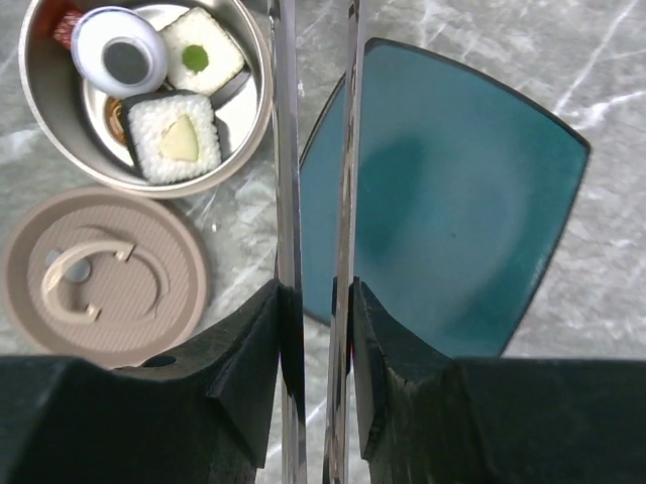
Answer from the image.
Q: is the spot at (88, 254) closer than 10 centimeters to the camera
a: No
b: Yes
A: a
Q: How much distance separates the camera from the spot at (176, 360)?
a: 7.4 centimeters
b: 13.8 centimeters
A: a
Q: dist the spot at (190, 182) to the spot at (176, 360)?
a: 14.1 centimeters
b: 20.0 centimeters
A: a
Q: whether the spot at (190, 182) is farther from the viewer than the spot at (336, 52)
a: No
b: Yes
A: a
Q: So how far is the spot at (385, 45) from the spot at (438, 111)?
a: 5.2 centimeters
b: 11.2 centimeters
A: a
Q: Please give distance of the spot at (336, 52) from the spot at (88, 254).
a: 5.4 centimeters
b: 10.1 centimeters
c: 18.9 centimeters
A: c
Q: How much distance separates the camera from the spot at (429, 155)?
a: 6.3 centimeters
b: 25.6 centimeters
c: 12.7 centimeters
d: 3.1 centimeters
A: b
